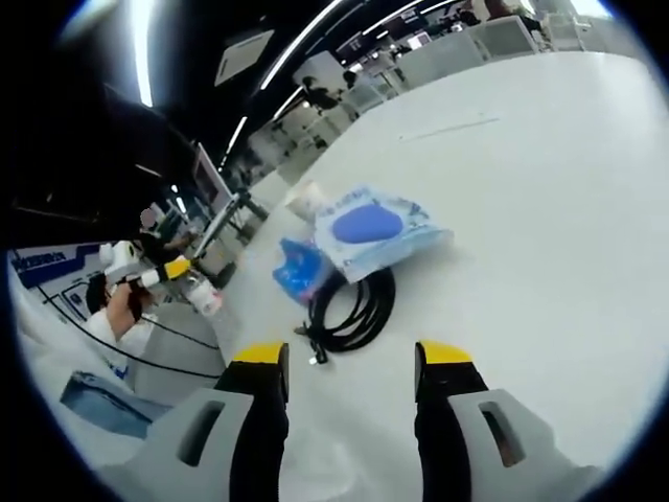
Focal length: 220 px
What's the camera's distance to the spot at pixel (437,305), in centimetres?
17.1
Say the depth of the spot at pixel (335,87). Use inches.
123.7
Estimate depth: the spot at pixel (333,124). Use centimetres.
359.2
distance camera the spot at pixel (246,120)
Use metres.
3.917
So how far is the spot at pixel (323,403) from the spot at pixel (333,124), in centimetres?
414.5
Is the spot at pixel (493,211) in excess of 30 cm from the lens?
Nope
